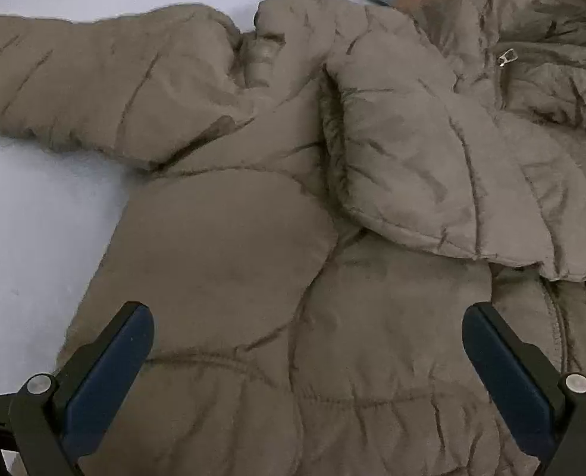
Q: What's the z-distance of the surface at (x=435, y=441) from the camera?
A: 139 millimeters or so.
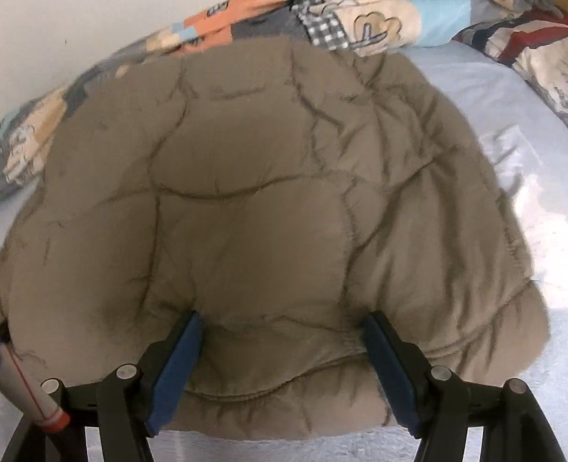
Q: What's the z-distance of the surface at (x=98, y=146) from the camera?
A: 172 millimeters or so.
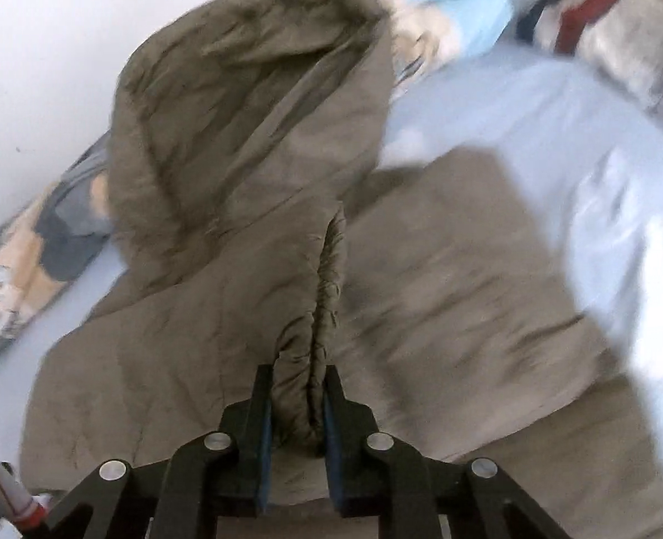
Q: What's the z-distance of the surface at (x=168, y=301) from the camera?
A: 262 millimeters or so.
